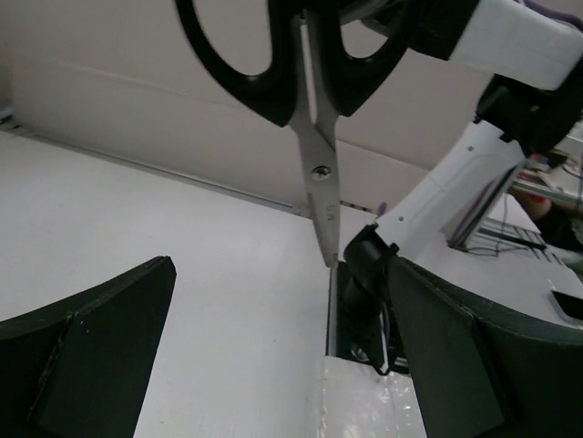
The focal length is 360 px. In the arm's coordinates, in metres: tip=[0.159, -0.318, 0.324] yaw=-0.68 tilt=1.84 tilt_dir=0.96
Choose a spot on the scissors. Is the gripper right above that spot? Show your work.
Scissors: pixel (347, 79)
Where the gripper would land: (280, 262)
Gap right in the image ≈ 0.003 m
Gap up in the image ≈ -0.002 m
Image right, in the arm's axes = (cos(yaw), sin(yaw)) = (cos(-0.68), sin(-0.68)) = (0.778, -0.629)
Image up, in the arm's axes = (-sin(yaw), cos(yaw)) = (0.629, 0.778)
Move = gap right · image right + gap up · image up = 0.003 · (0.778, -0.629) + (-0.002) · (0.629, 0.778) = (0.001, -0.003) m
Goal = tip + move = (0.159, -0.318) + (0.001, -0.003) = (0.160, -0.321) m
Length of the move = √(0.001² + (-0.003)²) = 0.003 m
Lined up (within 0.02 m)? 0.003 < 0.02, so yes
